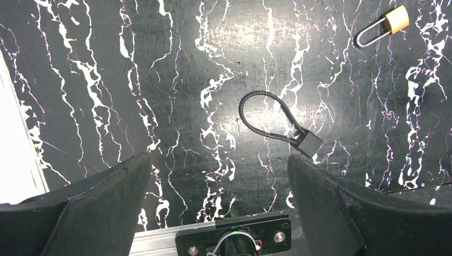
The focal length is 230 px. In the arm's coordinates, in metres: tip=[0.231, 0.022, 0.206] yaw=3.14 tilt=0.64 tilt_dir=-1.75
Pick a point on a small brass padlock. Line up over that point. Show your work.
Small brass padlock: at (394, 20)
Where the gripper would land: (202, 109)
Gap right in the image ≈ 0.268 m
Gap up in the image ≈ 0.124 m
Image right, in the arm's axes = (cos(yaw), sin(yaw)) = (cos(3.14), sin(3.14)) = (-1.000, 0.002)
Image up, in the arm's axes = (-sin(yaw), cos(yaw)) = (-0.002, -1.000)
Move = gap right × image right + gap up × image up = 0.268 × (-1.000, 0.002) + 0.124 × (-0.002, -1.000) = (-0.268, -0.123) m
Target = tip + move = (0.231, 0.022) + (-0.268, -0.123) = (-0.037, -0.101) m
Length of the move = √((-0.268)² + (-0.123)²) = 0.295 m
Lined up before moving (within 0.02 m)? 0.295 ≥ 0.02, so no
